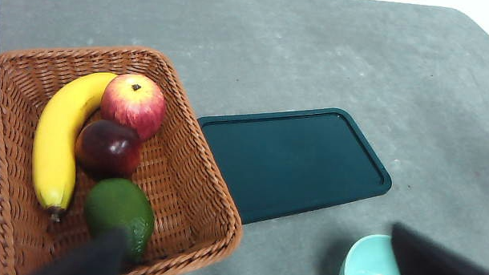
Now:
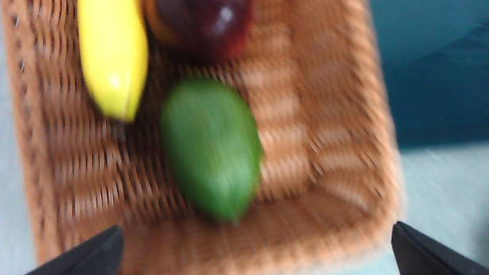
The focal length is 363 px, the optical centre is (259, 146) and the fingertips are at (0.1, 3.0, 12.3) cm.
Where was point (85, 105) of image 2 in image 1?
[32, 209]
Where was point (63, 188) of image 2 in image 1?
[18, 249]
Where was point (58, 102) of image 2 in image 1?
[17, 202]
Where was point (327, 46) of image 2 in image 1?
[186, 158]
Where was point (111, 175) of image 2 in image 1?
[46, 256]
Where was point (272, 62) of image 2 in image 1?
[158, 178]
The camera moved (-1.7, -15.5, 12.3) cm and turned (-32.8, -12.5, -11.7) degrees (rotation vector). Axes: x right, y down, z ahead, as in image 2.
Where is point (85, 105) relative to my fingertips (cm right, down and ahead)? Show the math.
In image 1: (32, 209)
Lens distortion: small
With the camera's turn undone = (32, 209) rotated by (32.8, 12.5, 11.7) degrees = (129, -44)
Disparity in y = -44 − 105 = -149 px
Pixels from centre = -44 − 146 = -190 px
Depth = (focal length × move down − pixels from centre × move ahead) ÷ disparity = (363 × (-15.5) − (-190) × 12.3) ÷ (-149) = (-5626.5 − (-2337)) ÷ (-149) = -3289.5 ÷ (-149) = 22.1 cm
Right of the camera = (x − centre x) × depth ÷ focal length = (85 − 259) × 22.1 ÷ 363 = -10.6 cm
Down from the camera = (y − centre y) × depth ÷ focal length = (105 − 146) × 22.1 ÷ 363 = -2.5 cm
From the fingertips = (right, down, depth) − fingertips = (-10.6, -2.5, 22.1) − (0.1, 3.0, 12.3) = (-10.7, -5.5, 9.8) cm
Would the fingertips close on that exact spot? no
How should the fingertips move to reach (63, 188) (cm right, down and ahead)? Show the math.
In image 1: (18, 249)
Lens distortion: small
With the camera's turn undone = (18, 249) rotated by (32.8, 12.5, 11.7) degrees = (120, -5)
Disparity in y = -5 − 188 = -193 px
Pixels from centre = -5 − 146 = -151 px
Depth = (focal length × move down − pixels from centre × move ahead) ÷ disparity = (363 × (-15.5) − (-151) × 12.3) ÷ (-193) = (-5626.5 − (-1857.3)) ÷ (-193) = -3769.2 ÷ (-193) = 19.5 cm
Right of the camera = (x − centre x) × depth ÷ focal length = (63 − 259) × 19.5 ÷ 363 = -10.5 cm
Down from the camera = (y − centre y) × depth ÷ focal length = (188 − 146) × 19.5 ÷ 363 = 2.3 cm
From the fingertips = (right, down, depth) − fingertips = (-10.5, 2.3, 19.5) − (0.1, 3.0, 12.3) = (-10.6, -0.7, 7.2) cm
Would the fingertips close on that exact spot? no
